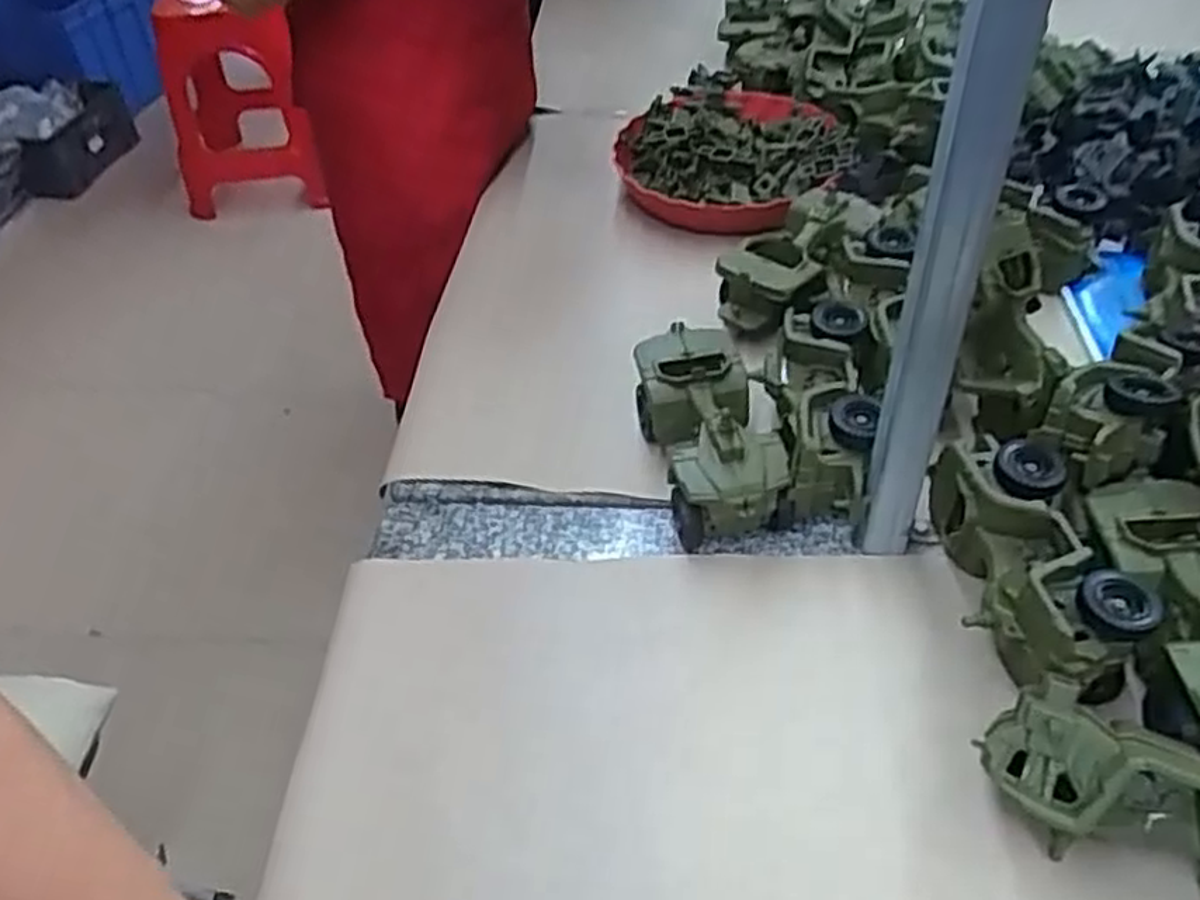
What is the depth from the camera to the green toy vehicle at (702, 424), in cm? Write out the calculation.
Edge pixels: (673, 324), (748, 532)
Real span across the line of sight ~ 16.5 cm
Span in the image = sqrt((748 - 673)**2 + (532 - 324)**2) = 221 px
Focal length ~ 970 px
Depth = focal length * real span / span in the image = 970 * 16.5 / 221 = 72.4 cm
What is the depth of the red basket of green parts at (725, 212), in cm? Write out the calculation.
Edge pixels: (625, 125), (837, 125)
Real span across the line of sight ~ 22.2 cm
Span in the image = 837 - 625 = 212 px
Depth = focal length * real span / span in the image = 970 * 22.2 / 212 = 101.6 cm
